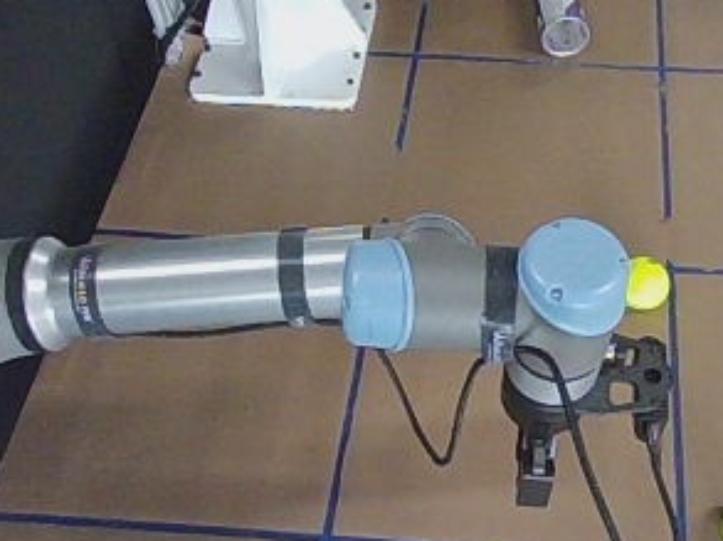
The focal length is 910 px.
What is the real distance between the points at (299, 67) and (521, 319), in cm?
96.1
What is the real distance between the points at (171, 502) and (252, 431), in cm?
12.0
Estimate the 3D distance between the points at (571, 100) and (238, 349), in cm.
63.4
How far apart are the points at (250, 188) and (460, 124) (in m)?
0.327
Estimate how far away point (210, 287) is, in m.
0.725
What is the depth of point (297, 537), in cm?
102.1
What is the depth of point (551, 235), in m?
0.608
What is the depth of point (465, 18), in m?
1.533
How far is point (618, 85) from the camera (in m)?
1.446
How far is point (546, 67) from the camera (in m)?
1.462
